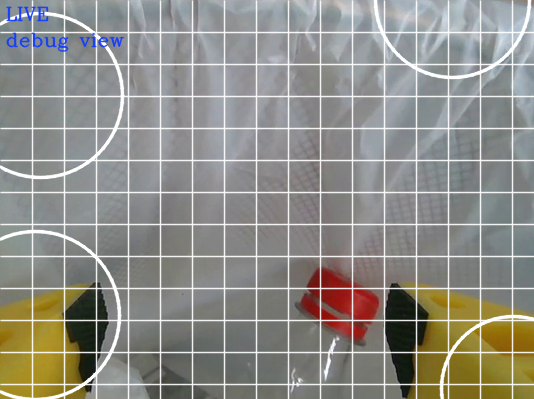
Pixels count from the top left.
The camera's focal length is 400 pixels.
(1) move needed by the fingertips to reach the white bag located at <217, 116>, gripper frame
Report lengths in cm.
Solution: 0.7 cm to the left; 3.7 cm up; 2.5 cm forward
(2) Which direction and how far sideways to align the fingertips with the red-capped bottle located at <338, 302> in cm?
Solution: 4.0 cm to the right
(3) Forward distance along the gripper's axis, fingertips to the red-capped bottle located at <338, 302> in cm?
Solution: roughly 5.2 cm
